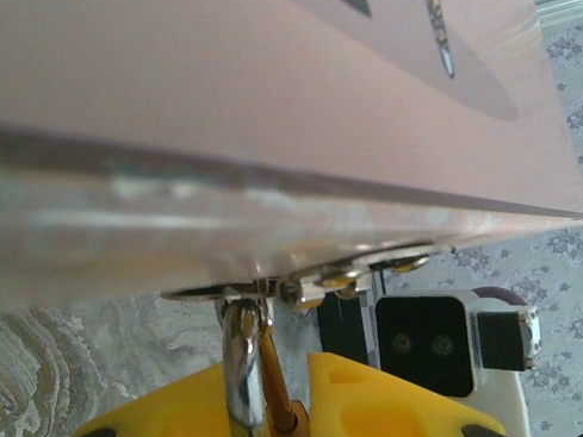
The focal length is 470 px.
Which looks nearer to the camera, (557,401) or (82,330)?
(82,330)

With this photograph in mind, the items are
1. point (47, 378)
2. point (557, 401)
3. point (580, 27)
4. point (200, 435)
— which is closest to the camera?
point (200, 435)

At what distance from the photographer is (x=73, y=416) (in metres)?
0.150

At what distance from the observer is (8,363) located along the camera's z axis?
5.16 inches

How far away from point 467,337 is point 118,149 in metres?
0.189

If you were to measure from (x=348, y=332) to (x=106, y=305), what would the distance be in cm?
28.7

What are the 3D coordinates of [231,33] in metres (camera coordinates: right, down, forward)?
(-0.006, -0.017, 0.043)

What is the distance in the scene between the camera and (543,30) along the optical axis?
0.712 metres

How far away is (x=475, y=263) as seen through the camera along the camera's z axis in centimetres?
69.3

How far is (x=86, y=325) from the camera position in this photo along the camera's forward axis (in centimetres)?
16.2

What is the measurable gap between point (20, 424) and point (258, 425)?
106 millimetres

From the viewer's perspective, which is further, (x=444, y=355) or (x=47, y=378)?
(x=444, y=355)

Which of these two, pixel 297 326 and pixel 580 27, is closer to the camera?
pixel 297 326

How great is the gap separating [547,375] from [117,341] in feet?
2.106

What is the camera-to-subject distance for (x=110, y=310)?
174 millimetres

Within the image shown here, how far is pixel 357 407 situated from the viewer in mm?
71

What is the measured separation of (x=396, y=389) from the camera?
7.2cm

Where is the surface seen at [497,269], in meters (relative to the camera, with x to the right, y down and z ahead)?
(0.297, 0.073, 0.683)

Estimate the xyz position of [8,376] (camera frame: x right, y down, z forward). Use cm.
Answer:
(-7.9, 4.4, 13.1)

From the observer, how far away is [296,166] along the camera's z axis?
0.045 m

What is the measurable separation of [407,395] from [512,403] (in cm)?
15.2

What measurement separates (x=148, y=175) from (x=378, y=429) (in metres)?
0.052

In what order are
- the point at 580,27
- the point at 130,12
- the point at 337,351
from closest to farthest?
the point at 130,12
the point at 337,351
the point at 580,27
